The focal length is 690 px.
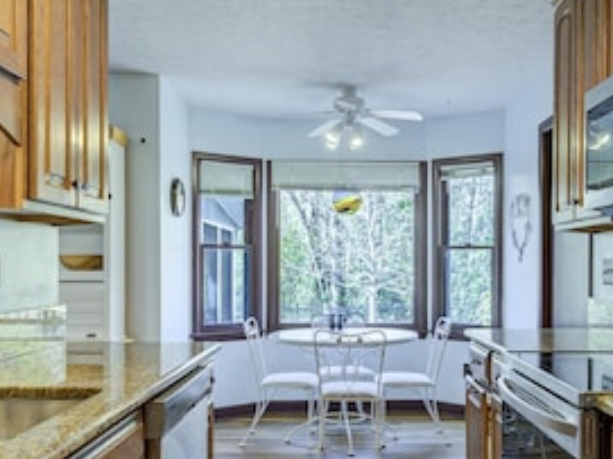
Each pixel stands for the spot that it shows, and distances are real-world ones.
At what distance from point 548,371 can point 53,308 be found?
1.98 metres

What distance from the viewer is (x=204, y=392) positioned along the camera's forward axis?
2.49m

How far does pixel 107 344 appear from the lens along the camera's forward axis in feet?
9.40

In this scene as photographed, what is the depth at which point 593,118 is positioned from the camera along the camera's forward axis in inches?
96.1

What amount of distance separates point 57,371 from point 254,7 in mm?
2121

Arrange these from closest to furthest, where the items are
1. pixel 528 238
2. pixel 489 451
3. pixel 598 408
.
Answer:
pixel 598 408 → pixel 489 451 → pixel 528 238

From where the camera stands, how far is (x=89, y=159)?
2.48m

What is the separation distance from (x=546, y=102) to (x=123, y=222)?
296 cm

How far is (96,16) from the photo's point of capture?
255 cm

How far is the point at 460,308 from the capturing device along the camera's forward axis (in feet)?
18.8

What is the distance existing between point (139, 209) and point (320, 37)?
5.67 ft

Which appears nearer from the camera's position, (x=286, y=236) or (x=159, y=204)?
(x=159, y=204)

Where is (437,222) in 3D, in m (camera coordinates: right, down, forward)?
(1.12, -0.04, 5.83)

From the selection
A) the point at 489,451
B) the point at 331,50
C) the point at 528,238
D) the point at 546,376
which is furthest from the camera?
the point at 528,238

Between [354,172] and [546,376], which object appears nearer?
[546,376]

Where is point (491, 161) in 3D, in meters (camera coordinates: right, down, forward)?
(1.50, -0.53, 5.57)

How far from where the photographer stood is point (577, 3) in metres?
2.77

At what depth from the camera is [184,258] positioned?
17.4 feet

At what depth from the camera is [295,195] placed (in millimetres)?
5969

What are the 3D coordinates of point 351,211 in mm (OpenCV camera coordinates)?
(377, -129, 5618)

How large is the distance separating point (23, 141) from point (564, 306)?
3.54 m

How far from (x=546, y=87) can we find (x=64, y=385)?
3.88 metres

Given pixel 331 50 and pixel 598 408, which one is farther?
pixel 331 50
